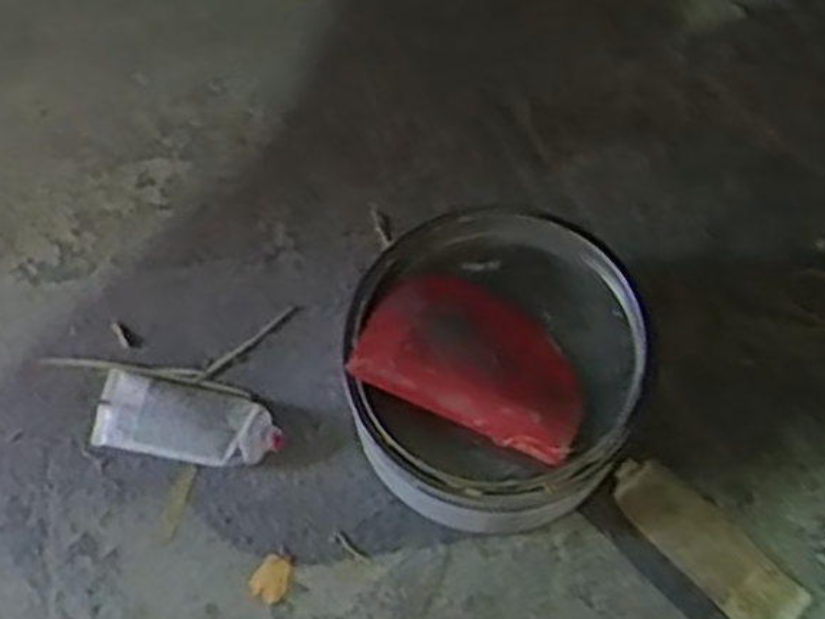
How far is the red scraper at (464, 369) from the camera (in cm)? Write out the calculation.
Edge pixels: (370, 312), (583, 411)
Real span ≈ 11.6 cm
Span in pixels = sqrt((583 - 370)^2 + (411 - 312)^2) = 235 px
Focal length ≈ 1020 px
Depth = focal length * real span / span in pixels = 1020 * 11.6 / 235 = 50.3 cm
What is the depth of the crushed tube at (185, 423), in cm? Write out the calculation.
Edge pixels: (96, 409), (277, 448)
Real span ≈ 10.8 cm
Span in pixels = sqrt((277 - 96)^2 + (448 - 409)^2) = 185 px
Depth = focal length * real span / span in pixels = 1020 * 10.8 / 185 = 59.5 cm
